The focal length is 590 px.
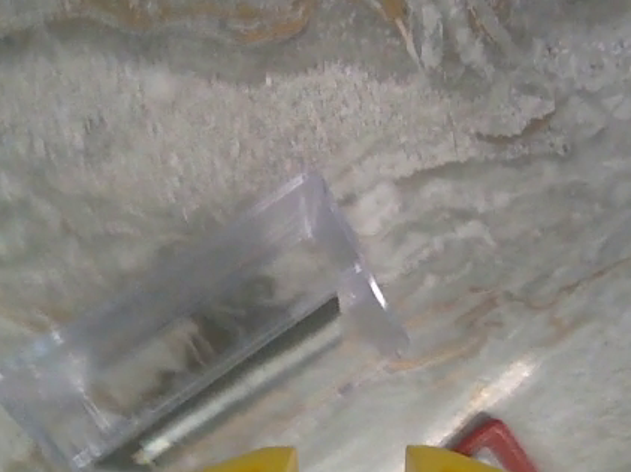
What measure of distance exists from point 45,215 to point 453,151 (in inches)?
6.22

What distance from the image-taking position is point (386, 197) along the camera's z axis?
0.236 m

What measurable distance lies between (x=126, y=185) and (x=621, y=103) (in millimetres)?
214

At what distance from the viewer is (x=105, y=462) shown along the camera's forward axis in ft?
0.702

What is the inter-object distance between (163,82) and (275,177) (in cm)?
5.3

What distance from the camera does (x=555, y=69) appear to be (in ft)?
0.827

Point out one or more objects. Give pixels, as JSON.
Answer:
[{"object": "clear box", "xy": [186, 347]}]

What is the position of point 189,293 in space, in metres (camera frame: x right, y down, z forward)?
(-0.047, 0.022, 0.220)

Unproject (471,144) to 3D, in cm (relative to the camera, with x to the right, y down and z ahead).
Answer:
(6.5, -3.8, 24.4)

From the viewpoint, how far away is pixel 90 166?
8.43 inches

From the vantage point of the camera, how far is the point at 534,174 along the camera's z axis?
0.250m

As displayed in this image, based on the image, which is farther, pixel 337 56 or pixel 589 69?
pixel 589 69

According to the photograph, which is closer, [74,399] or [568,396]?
[74,399]

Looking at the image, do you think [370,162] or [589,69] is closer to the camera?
[370,162]

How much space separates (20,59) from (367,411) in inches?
7.20

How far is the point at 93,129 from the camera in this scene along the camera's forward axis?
0.215 m

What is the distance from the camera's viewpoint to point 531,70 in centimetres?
25.0

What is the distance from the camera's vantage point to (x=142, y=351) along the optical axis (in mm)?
217
